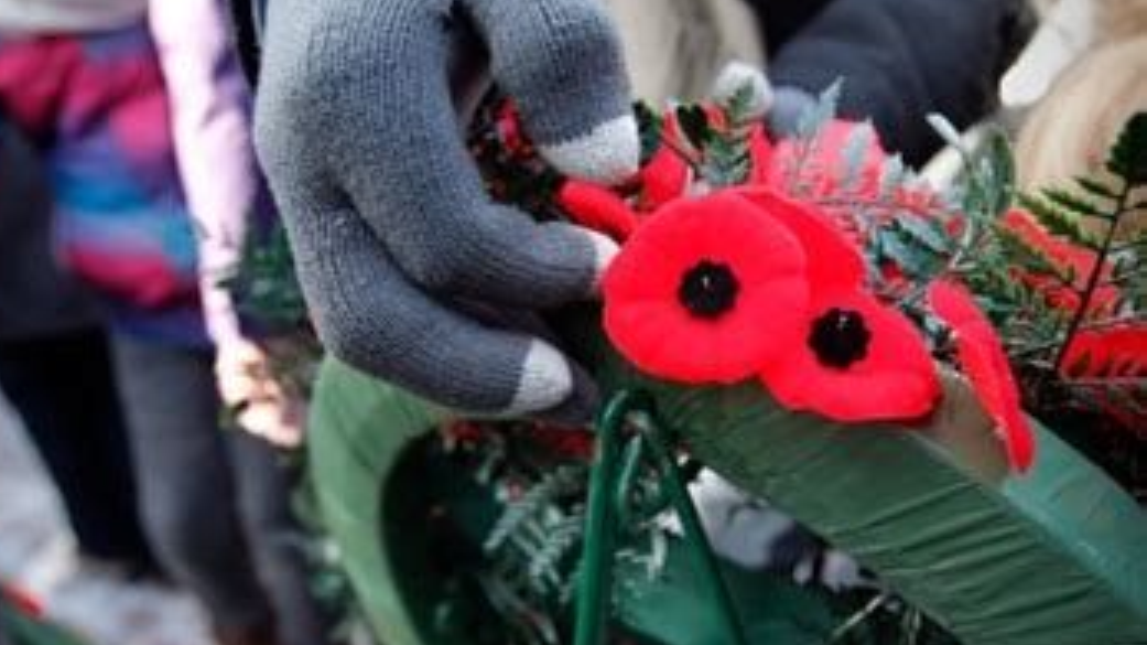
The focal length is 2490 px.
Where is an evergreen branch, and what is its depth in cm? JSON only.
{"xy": [1102, 253], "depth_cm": 70.5}
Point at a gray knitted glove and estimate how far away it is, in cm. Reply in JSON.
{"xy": [401, 127], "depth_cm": 71.4}
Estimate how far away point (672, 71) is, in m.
1.054
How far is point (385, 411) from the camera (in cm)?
85.2
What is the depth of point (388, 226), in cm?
72.5
